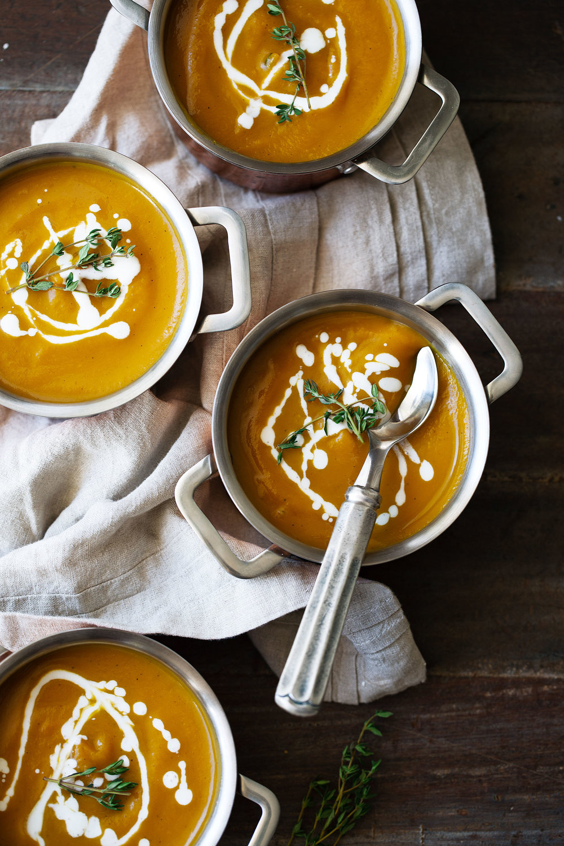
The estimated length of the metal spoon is one hundred sixty-seven millimetres.
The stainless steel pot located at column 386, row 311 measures one hundred thirty-three millimetres across.
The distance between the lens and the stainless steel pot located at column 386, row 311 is four hundred seventy-one millimetres.
